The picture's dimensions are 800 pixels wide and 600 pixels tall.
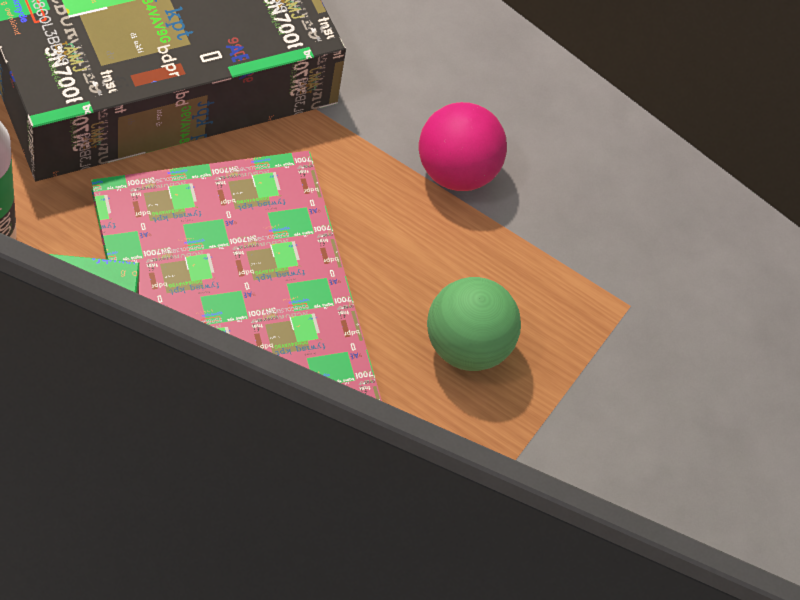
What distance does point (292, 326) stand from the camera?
1169 millimetres

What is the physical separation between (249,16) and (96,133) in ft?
0.413

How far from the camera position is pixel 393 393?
1166 millimetres

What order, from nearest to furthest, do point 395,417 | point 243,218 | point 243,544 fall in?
point 395,417 < point 243,544 < point 243,218

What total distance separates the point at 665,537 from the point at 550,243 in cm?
67.2

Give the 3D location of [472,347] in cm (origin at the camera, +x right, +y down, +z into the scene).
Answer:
(4.3, 2.8, 114.1)

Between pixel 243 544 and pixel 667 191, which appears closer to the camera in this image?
pixel 243 544

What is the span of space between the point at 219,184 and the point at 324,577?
567mm

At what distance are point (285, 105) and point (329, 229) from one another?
0.099 m

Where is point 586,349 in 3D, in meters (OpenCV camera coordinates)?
(0.116, 0.031, 1.201)

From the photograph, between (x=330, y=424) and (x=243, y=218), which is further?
(x=243, y=218)

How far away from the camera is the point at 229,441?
24.96 inches

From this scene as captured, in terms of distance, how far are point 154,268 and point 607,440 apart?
0.294 metres

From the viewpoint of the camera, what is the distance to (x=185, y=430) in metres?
0.641

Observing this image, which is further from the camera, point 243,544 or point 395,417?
point 243,544

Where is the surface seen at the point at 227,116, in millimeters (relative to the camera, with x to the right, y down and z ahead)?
(-111, -118, 1240)

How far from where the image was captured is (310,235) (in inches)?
47.48

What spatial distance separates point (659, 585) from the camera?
59.2cm

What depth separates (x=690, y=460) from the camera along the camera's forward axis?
1.168 m

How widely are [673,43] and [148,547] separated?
0.895m

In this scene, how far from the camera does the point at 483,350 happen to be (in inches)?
45.00

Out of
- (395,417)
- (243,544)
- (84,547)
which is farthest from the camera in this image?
(84,547)

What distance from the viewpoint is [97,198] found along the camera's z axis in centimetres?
120.1
